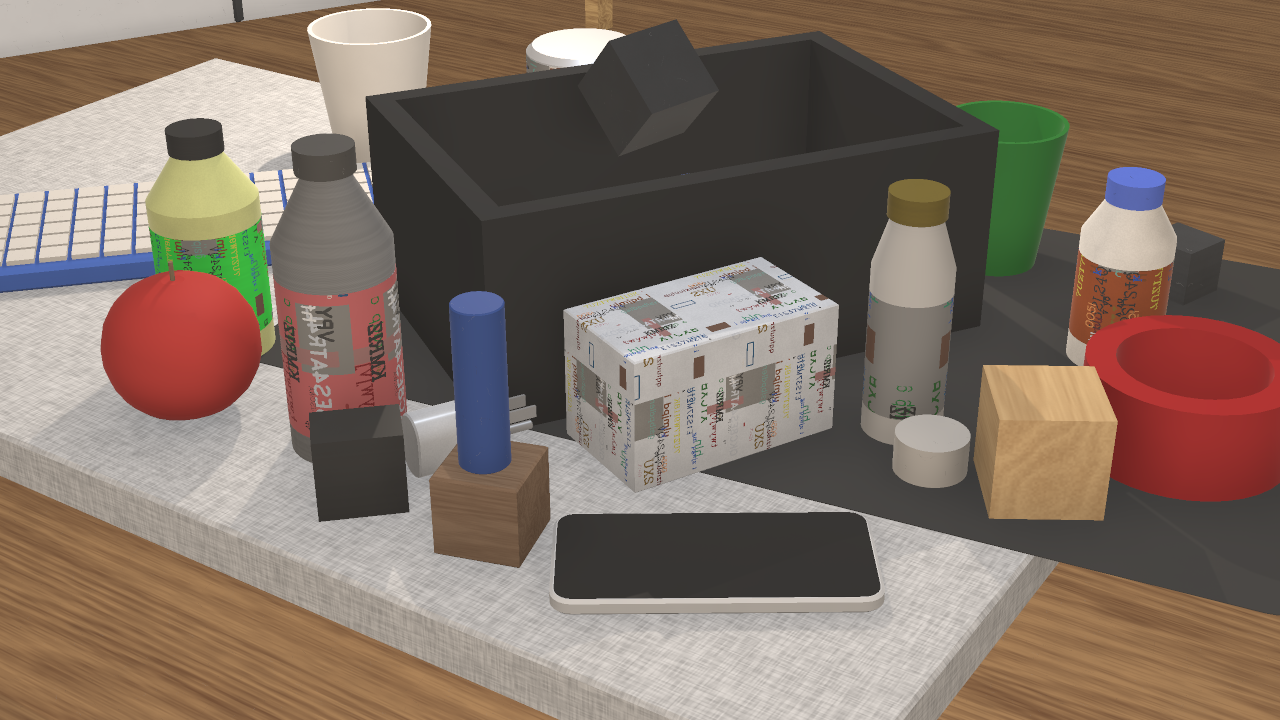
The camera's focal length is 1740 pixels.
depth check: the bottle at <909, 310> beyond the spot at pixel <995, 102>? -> No.
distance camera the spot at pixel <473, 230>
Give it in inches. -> Approximately 34 inches.
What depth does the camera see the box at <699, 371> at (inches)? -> Approximately 33 inches.
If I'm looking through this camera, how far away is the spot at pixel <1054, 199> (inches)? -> Approximately 117 inches.
